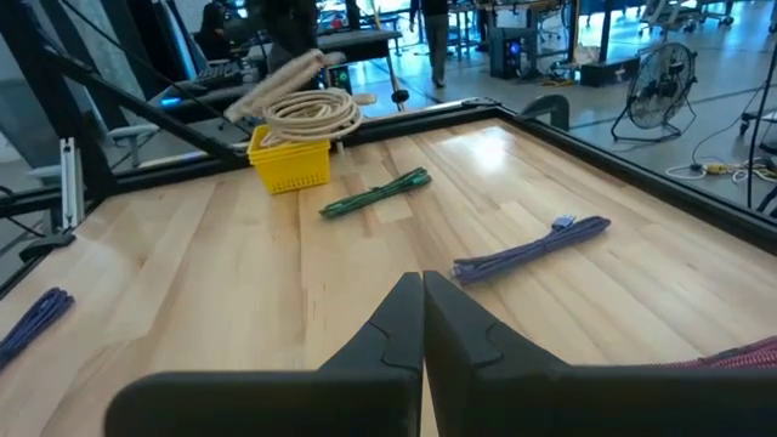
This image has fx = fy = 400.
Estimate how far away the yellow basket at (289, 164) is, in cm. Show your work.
Physical span ≈ 10.8 cm
Edge pixels: (249, 159), (328, 159)
Apparent span = 328 - 249 = 79 px
Distance from the camera = focal length * physical span / apparent span = 400 * 10.8 / 79 = 54.7 cm
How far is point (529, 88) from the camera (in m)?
4.359
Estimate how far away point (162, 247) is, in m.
0.491
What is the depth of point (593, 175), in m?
0.499
